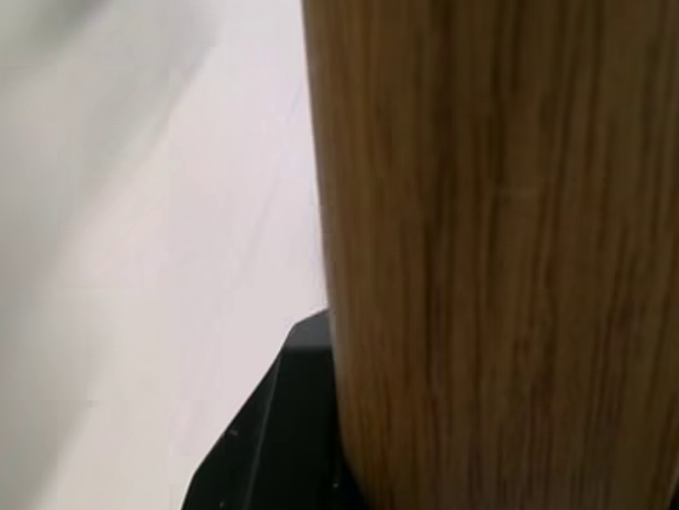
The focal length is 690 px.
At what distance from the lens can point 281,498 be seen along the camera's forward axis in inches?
2.34

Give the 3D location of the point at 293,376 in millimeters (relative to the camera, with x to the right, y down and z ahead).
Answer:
(-5, 13, 73)

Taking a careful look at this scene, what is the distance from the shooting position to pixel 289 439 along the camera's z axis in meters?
0.065

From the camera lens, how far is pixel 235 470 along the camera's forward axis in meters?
0.064

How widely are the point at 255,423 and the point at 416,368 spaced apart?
22 mm

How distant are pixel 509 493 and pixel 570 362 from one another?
0.014 m

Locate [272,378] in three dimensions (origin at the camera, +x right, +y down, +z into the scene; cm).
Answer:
(-0.7, 1.3, 7.4)

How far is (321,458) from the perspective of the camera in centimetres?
6.2

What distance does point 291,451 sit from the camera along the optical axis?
0.209 feet

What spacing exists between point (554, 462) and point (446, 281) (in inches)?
0.75

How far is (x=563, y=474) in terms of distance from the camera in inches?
2.23

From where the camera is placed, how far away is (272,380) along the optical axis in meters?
0.073

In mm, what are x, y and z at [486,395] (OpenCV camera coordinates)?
(12, 11, 54)

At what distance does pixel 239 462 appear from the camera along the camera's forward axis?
2.54 inches

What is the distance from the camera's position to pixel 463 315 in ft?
0.170
